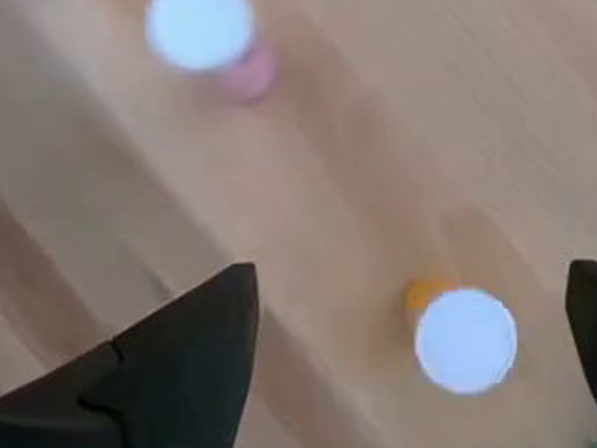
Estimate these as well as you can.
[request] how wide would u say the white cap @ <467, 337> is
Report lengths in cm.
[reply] 2.5 cm
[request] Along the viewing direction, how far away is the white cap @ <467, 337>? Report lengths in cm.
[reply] 15.1 cm
